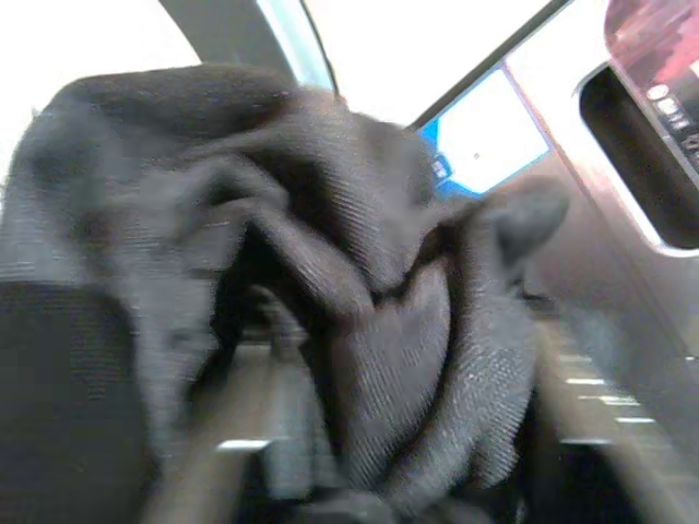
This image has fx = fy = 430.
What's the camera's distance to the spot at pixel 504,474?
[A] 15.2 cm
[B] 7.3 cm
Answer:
B
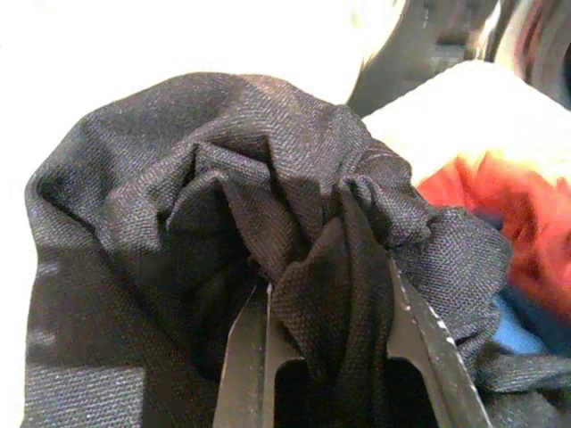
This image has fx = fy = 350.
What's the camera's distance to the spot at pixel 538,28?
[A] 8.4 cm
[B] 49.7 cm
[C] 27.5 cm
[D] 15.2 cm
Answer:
C
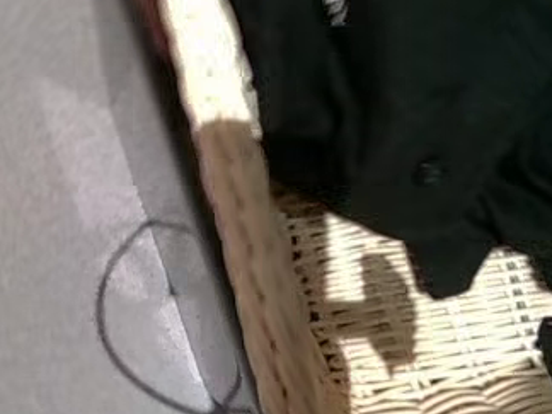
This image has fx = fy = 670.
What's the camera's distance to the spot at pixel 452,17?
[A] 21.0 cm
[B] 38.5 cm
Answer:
A
